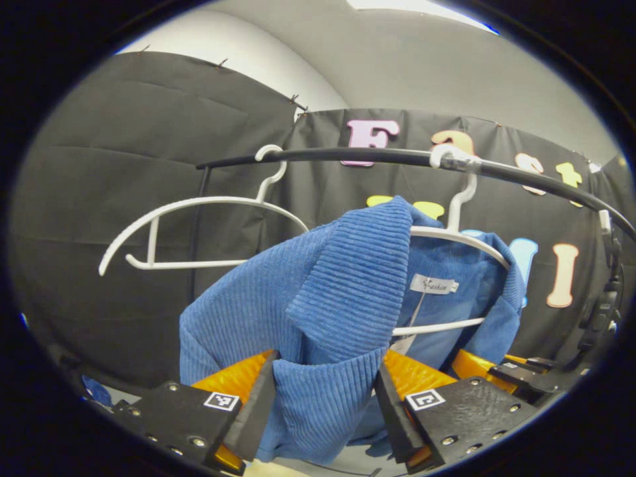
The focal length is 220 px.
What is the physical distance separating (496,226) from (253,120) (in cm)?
126.6

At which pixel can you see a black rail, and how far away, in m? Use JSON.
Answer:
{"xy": [362, 156], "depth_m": 0.207}

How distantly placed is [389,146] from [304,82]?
1.667 m

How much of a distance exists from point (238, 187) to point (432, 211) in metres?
0.860

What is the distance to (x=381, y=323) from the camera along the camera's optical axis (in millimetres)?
104

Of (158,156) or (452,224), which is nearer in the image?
(452,224)

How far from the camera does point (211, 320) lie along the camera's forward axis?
0.406ft

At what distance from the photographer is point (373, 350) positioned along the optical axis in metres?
0.100

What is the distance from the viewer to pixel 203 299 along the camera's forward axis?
0.126 meters

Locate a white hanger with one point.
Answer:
(461, 238)

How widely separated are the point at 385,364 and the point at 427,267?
0.337 feet

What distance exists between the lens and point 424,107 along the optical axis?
2015mm

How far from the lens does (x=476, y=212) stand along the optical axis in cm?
63.7

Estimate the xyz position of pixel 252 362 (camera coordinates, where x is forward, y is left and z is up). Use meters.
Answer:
(0.102, 0.040, -0.084)

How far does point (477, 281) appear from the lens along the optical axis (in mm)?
170

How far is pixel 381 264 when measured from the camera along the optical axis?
4.45 inches

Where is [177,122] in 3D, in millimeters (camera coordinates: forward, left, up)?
(628, 610, 575)

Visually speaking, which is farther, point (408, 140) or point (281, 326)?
point (408, 140)

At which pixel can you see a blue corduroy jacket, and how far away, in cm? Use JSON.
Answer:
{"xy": [336, 284], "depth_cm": 11.7}

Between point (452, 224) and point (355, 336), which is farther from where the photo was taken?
point (452, 224)
